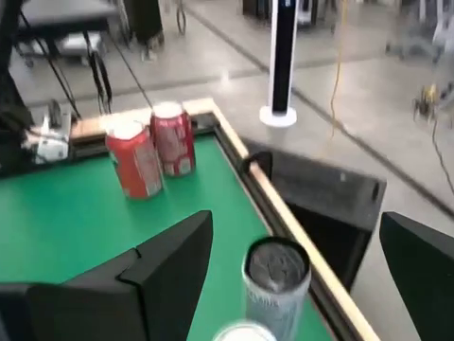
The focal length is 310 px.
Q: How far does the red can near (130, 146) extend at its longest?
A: 0.122 m.
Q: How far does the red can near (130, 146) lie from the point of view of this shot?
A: 0.444 m.
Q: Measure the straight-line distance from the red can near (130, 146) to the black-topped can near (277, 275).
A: 0.314 m.
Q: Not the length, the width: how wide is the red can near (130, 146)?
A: 0.062 m.
